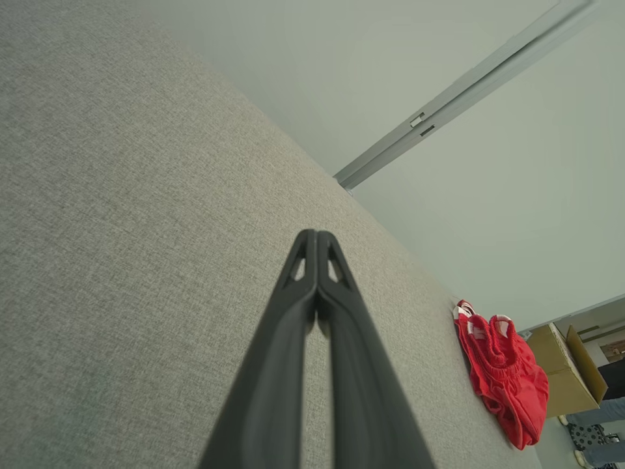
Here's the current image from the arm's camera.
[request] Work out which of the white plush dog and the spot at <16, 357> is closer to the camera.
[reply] Can't see any white plush dog
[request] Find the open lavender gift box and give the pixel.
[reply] No open lavender gift box visible
